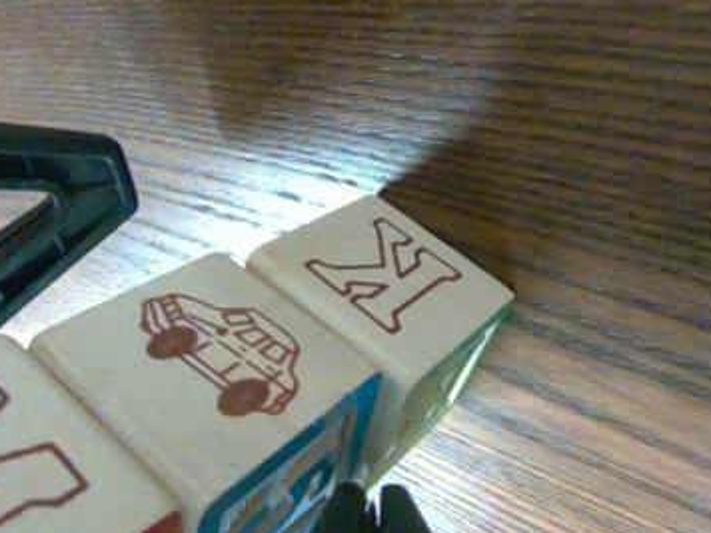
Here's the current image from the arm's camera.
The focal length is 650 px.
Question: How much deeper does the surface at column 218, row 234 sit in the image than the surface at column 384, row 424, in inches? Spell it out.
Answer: two inches

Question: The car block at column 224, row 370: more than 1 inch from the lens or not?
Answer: yes

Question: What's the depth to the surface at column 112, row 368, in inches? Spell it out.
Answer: three inches

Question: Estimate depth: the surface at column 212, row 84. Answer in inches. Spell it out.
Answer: five inches

